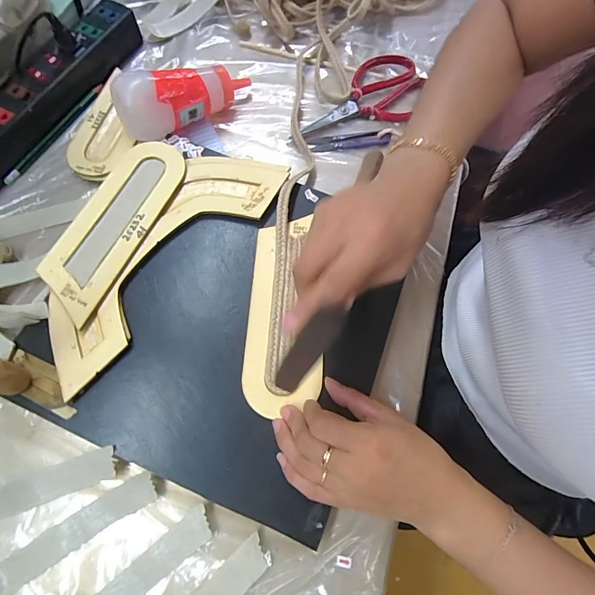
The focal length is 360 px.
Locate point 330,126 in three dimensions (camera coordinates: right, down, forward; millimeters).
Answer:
(40, -209, 443)

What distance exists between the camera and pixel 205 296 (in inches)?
13.84

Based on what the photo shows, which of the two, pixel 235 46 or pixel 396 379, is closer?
pixel 396 379

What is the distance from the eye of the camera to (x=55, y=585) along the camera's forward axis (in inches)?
11.00

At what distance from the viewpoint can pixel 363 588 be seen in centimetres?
28.4

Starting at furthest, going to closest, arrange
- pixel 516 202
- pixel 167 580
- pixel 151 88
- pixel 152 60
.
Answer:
pixel 152 60 > pixel 151 88 > pixel 167 580 > pixel 516 202

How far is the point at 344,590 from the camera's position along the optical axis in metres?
0.283

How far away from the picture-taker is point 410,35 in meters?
0.494

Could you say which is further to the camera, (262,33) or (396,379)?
(262,33)

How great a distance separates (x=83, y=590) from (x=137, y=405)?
139 mm

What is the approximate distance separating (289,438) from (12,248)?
1.102 feet

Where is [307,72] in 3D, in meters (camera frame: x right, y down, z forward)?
(0.014, -0.293, 0.473)

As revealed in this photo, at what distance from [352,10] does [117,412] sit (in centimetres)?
53.4

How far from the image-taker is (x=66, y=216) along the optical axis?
0.392 m

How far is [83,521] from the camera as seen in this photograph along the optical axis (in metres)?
0.293

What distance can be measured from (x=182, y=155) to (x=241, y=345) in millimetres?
215

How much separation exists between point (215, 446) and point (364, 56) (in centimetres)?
50.4

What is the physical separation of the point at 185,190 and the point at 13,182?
20.0cm

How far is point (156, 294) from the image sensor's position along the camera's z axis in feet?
1.132

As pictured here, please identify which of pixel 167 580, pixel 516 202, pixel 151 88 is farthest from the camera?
pixel 151 88

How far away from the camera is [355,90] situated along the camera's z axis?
45.2 cm

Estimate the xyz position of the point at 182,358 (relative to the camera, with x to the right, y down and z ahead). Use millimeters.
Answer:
(-103, 55, 326)
